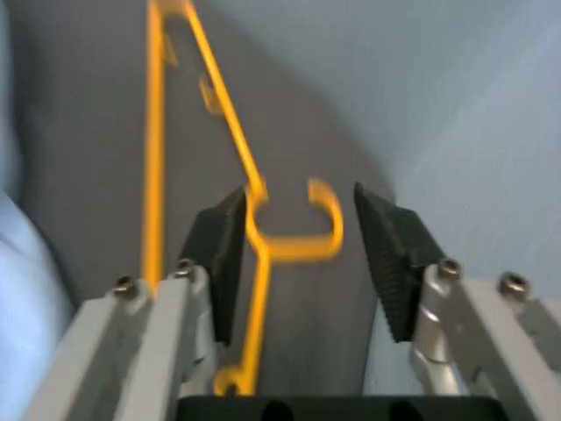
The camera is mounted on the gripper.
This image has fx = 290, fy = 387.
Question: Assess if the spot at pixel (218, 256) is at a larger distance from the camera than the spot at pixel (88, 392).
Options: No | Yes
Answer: Yes

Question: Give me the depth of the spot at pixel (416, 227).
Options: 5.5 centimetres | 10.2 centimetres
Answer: 10.2 centimetres

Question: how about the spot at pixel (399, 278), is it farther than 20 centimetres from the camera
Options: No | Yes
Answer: No

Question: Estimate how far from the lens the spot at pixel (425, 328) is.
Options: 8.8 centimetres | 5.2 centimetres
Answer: 8.8 centimetres

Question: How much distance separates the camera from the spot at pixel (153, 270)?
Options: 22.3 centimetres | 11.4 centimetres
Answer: 22.3 centimetres

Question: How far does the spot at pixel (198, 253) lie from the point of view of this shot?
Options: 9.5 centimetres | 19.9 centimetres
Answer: 9.5 centimetres

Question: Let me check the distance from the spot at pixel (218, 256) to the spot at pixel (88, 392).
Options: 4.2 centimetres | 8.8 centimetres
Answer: 4.2 centimetres

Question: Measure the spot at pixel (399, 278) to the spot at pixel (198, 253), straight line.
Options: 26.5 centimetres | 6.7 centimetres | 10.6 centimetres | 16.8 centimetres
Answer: 6.7 centimetres

